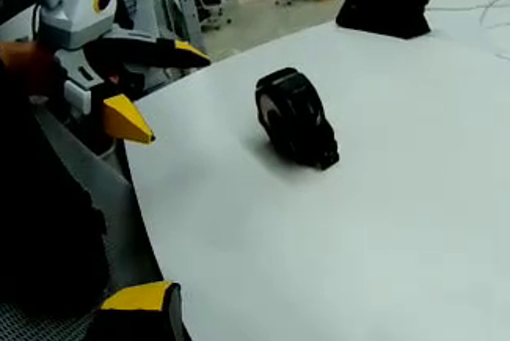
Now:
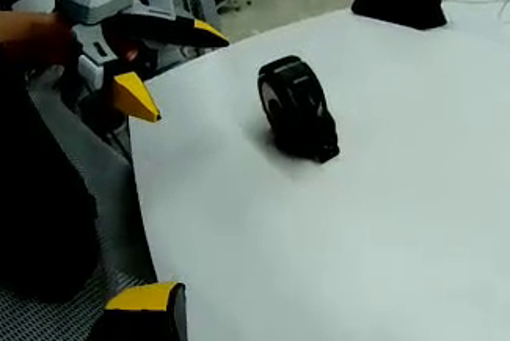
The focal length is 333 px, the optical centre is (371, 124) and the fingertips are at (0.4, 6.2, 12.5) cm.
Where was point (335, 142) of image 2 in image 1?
[335, 149]
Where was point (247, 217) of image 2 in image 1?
[252, 225]
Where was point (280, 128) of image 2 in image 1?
[278, 138]
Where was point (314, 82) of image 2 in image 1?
[312, 92]
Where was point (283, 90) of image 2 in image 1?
[282, 100]
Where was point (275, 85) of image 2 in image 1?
[274, 96]
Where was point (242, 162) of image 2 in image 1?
[242, 173]
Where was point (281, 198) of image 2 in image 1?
[282, 206]
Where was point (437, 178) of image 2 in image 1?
[434, 178]
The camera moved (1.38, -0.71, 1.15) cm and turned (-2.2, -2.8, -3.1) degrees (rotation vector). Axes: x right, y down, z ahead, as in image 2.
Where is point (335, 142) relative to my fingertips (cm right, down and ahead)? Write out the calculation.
Same point in image 1: (335, 149)
Lens distortion: small
With the camera's turn undone = (335, 149) rotated by (2.2, 2.8, 3.1) degrees = (350, 135)
Shift in x = 350 - 335 = 15 px
Pixels from centre = 350 - 371 = -21 px
Depth = (focal length * move right - pixels from centre * move ahead) / shift = (333 * 1.38 - (-21) * 1.15) / 15 = (459.54 - (-24.15)) / 15 = 483.69 / 15 = 32.2 cm
Right of the camera = (x - centre x) * depth / focal length = (335 - 371) * 32.2 / 333 = -3.5 cm
Down from the camera = (y - centre y) * depth / focal length = (142 - 124) * 32.2 / 333 = 1.7 cm
Offset = (right, down, depth) - fingertips = (-3.5, 1.7, 32.2) - (0.4, 6.2, 12.5) = (-3.9, -4.5, 19.7) cm
Is that point where the fingertips would close? no
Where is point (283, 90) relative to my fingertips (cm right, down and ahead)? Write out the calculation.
Same point in image 1: (282, 100)
Lens distortion: small
With the camera's turn undone = (282, 100) rotated by (2.2, 2.8, 3.1) degrees = (301, 83)
Shift in x = 301 - 283 = 18 px
Pixels from centre = 301 - 371 = -70 px
Depth = (focal length * move right - pixels from centre * move ahead) / shift = (333 * 1.38 - (-70) * 1.15) / 18 = (459.54 - (-80.5)) / 18 = 540.04 / 18 = 30.0 cm
Right of the camera ~ -8.2 cm
Down from the camera ~ -3.2 cm
Offset = (right, down, depth) - fingertips = (-8.2, -3.2, 30.0) - (0.4, 6.2, 12.5) = (-8.6, -9.4, 17.5) cm
Is that point where the fingertips would close? no
